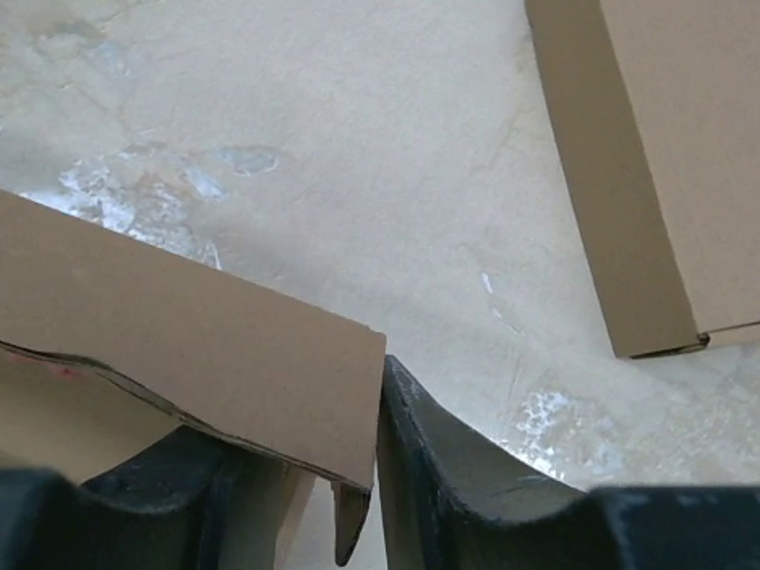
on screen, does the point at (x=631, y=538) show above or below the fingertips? below
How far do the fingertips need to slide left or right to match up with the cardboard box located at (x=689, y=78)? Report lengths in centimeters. right 14.0
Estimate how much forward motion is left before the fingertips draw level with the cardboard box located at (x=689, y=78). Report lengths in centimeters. 14.0
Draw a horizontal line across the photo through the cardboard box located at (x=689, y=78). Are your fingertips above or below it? below
